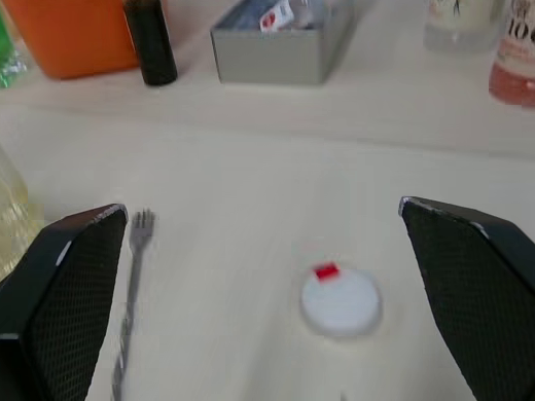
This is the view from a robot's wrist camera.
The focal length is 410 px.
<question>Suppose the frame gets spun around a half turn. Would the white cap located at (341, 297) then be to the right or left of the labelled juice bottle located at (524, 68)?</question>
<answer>right</answer>
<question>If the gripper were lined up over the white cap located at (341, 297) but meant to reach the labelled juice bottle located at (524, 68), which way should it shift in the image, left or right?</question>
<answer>right</answer>
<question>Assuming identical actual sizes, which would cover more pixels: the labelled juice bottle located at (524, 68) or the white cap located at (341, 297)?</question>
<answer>the white cap</answer>
